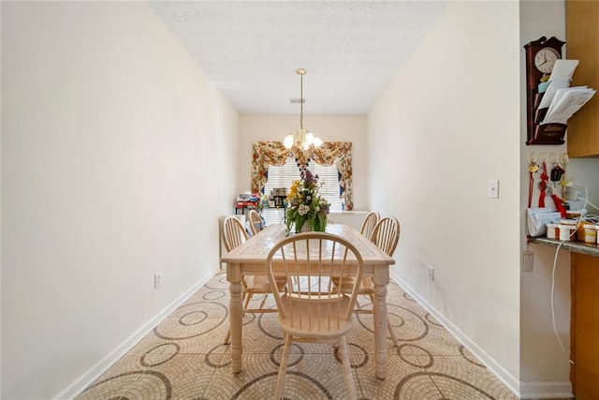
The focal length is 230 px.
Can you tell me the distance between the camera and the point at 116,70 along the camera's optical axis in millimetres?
1575

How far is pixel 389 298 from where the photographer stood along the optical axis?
2463mm

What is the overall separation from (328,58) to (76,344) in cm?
315

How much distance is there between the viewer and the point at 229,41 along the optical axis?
236 centimetres

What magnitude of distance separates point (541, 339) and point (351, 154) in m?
3.63

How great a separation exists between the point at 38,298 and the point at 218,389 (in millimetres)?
1012

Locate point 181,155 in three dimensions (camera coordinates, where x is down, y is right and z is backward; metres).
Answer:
(-0.45, -1.21, -2.40)

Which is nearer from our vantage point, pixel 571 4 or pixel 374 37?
pixel 571 4

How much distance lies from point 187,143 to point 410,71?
2562 mm

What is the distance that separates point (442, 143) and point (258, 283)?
188 centimetres

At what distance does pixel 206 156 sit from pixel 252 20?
5.31 feet

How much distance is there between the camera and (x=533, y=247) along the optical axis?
126 cm

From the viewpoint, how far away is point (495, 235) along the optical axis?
1438 mm

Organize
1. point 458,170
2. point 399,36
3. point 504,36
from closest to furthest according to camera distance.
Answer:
point 504,36 < point 458,170 < point 399,36

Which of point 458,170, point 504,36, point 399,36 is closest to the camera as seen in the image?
point 504,36

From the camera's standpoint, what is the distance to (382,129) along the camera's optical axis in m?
3.58

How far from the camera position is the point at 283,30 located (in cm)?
219

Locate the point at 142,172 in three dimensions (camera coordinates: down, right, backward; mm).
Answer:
(-210, -1214, -1816)

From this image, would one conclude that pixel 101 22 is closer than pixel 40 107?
No

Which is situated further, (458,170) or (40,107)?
(458,170)

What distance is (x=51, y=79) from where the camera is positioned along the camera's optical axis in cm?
118

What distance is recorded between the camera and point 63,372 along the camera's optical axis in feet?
4.05

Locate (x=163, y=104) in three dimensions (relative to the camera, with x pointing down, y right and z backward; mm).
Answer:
(-855, -1220, -2102)
